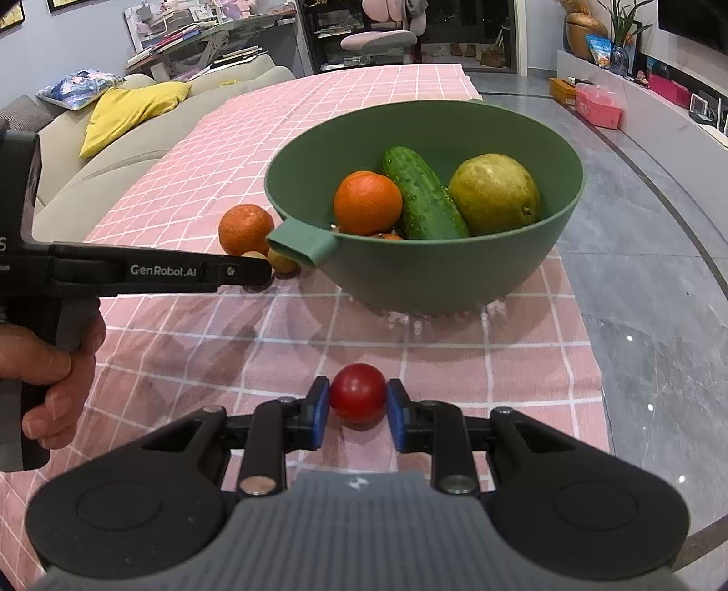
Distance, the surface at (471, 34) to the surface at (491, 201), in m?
4.081 m
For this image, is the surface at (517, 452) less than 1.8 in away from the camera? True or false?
false
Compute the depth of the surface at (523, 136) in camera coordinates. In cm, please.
20.9 cm
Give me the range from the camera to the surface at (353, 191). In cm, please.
19.9 cm
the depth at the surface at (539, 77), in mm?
2026 mm
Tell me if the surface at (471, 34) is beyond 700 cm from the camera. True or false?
false
